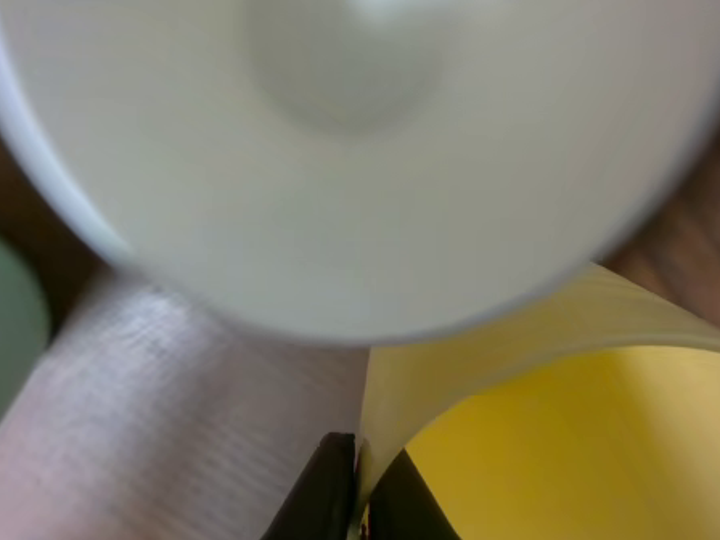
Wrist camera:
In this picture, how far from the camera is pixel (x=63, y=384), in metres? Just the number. 0.161
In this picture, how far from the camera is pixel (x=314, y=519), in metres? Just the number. 0.063
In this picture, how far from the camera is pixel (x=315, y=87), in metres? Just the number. 0.128
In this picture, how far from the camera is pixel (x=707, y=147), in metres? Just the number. 0.143
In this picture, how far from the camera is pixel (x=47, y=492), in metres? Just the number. 0.177
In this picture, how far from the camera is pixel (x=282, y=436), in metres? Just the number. 0.173
